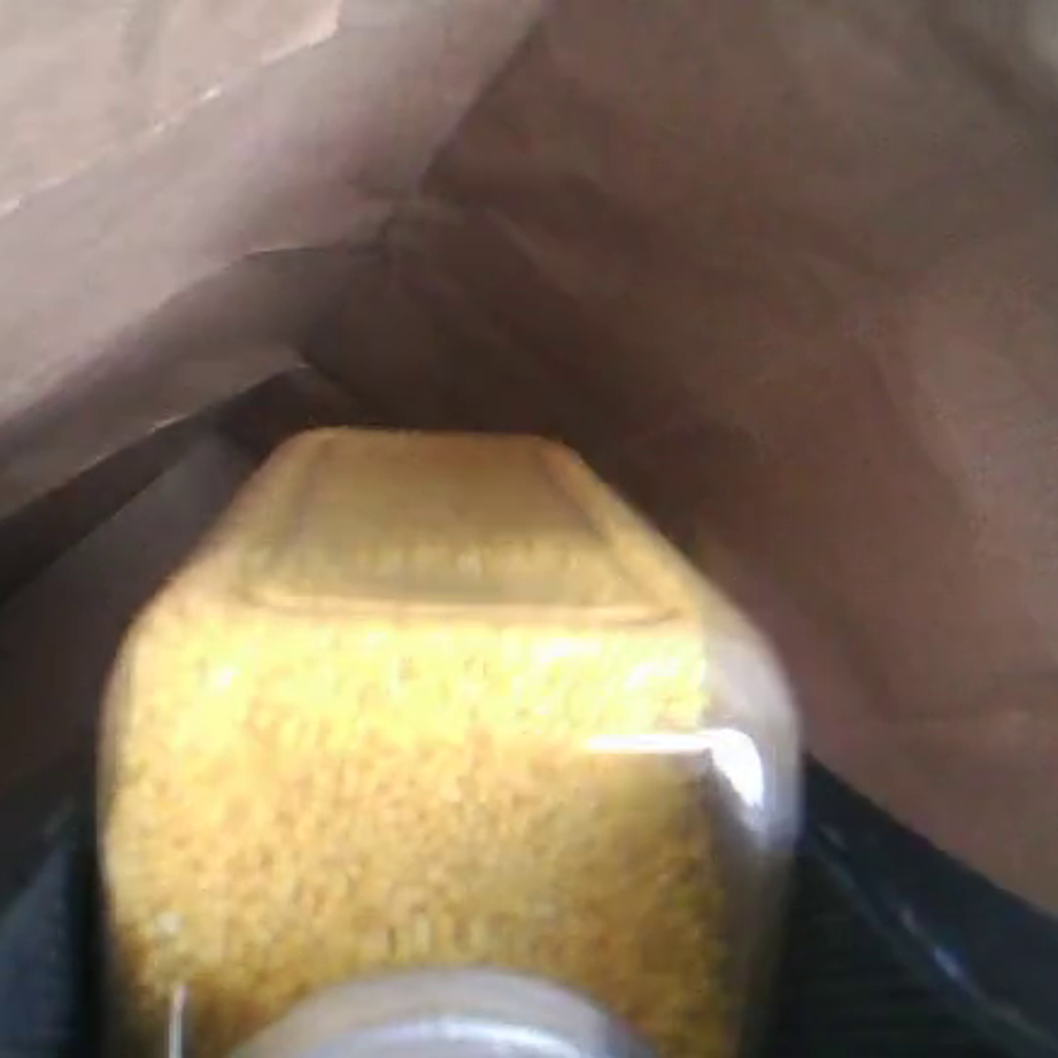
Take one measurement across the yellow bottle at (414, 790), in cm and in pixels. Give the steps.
Actual size ≈ 5.2 cm
Edge pixels: (97, 784), (800, 798)
Size in the image = √((800 − 97)² + (798 − 784)²) = 703 px
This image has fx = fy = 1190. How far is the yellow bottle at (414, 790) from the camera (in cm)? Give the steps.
Depth = focal length × actual size ÷ size in the image = 1190 × 5.2 ÷ 703 = 8.8 cm
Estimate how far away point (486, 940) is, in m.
0.08
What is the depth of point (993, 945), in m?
0.07
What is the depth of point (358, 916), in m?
0.08
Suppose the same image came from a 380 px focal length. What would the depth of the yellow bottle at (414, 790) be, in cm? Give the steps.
Depth = focal length × actual size ÷ size in the image = 380 × 5.2 ÷ 703 = 2.8 cm
